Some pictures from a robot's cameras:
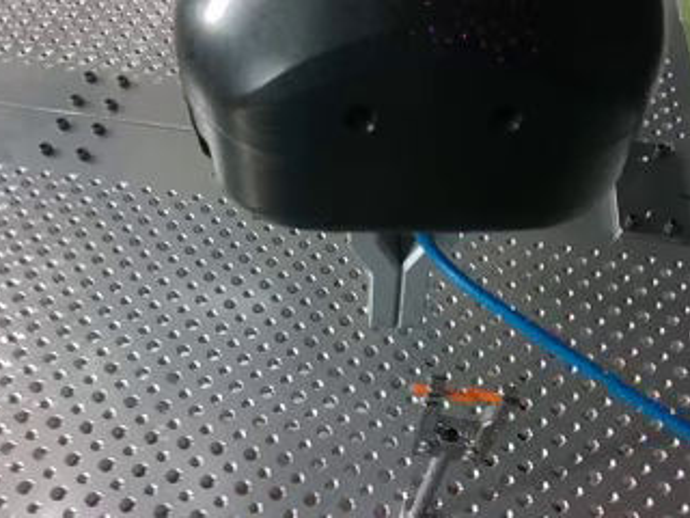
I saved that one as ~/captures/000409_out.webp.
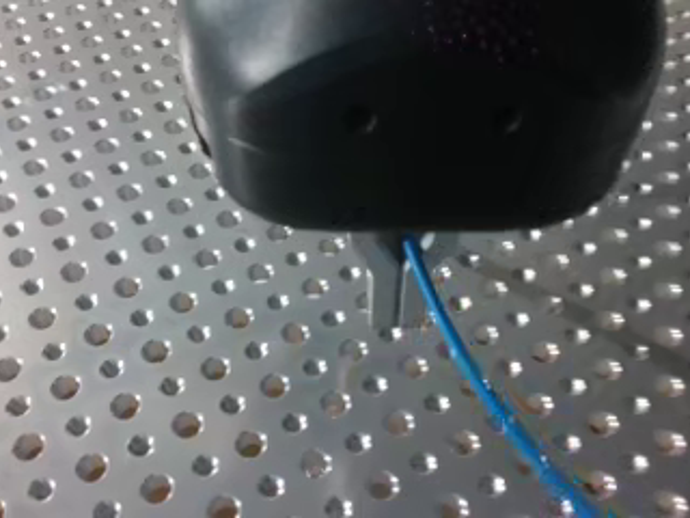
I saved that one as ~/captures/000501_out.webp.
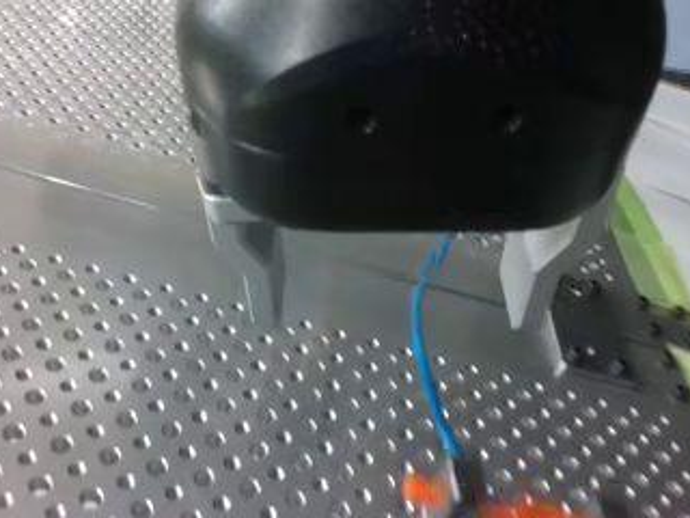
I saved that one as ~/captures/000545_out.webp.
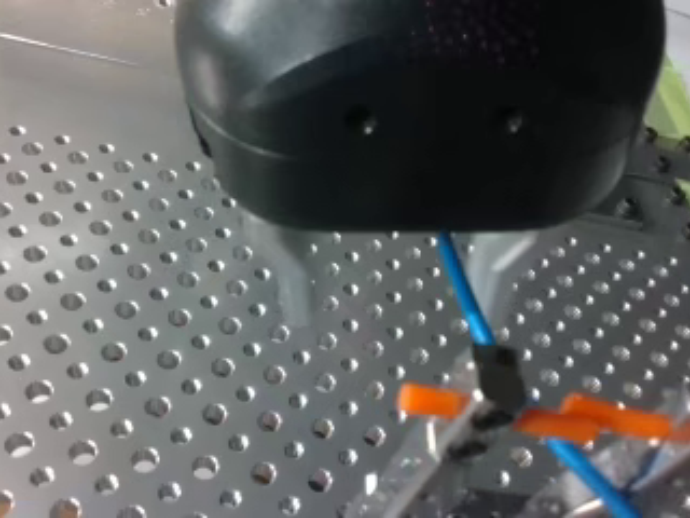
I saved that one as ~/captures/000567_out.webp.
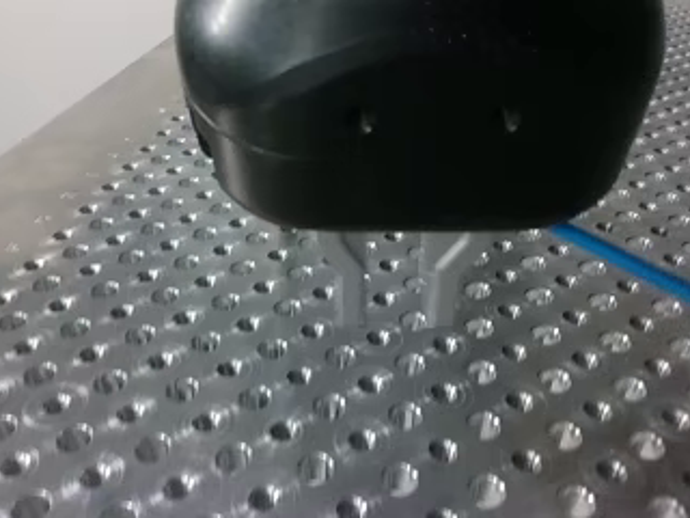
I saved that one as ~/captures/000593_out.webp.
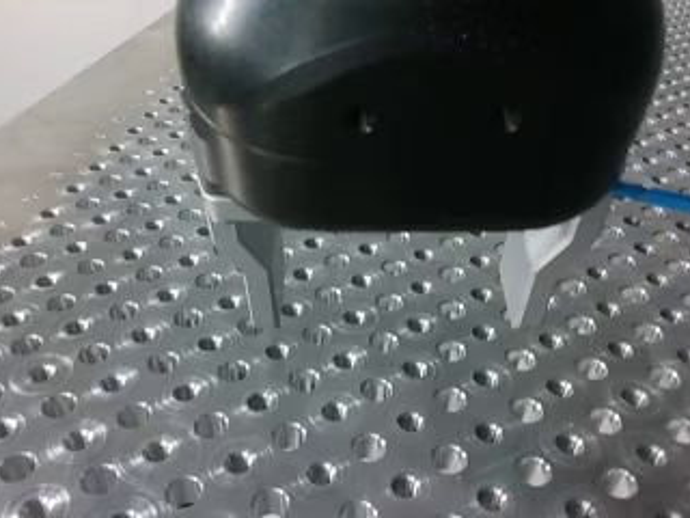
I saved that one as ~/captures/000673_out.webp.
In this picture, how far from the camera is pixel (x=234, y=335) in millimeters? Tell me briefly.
The camera is 194 mm from pixel (x=234, y=335).
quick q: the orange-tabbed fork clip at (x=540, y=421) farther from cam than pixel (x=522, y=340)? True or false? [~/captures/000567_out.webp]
False
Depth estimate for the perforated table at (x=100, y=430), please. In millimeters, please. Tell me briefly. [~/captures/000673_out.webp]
It's 163 mm away.
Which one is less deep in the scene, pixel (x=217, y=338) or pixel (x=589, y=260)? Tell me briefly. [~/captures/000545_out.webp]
pixel (x=217, y=338)
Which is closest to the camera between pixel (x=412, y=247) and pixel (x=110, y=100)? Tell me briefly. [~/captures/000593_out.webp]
Pixel (x=412, y=247), I think.
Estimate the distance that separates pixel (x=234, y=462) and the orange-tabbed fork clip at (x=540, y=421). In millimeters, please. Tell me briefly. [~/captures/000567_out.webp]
Approximately 174 mm.
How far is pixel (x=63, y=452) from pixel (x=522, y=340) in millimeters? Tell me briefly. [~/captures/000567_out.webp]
Close to 193 mm.
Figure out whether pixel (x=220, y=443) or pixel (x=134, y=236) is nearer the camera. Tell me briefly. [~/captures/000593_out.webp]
It looks like pixel (x=220, y=443) is nearer.
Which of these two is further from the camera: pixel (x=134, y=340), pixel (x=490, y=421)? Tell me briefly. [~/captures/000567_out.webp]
My answer is pixel (x=134, y=340).
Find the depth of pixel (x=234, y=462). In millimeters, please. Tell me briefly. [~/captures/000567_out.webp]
Around 227 mm.
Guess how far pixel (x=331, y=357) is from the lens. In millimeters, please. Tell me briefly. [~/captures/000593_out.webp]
Depth: 189 mm.
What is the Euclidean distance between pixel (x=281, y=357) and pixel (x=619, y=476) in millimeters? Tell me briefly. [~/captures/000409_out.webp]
I'd say 216 mm.
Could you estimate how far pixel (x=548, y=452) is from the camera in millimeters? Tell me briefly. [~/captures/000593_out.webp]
Its depth is about 160 mm.
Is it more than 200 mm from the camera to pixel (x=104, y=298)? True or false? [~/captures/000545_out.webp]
True
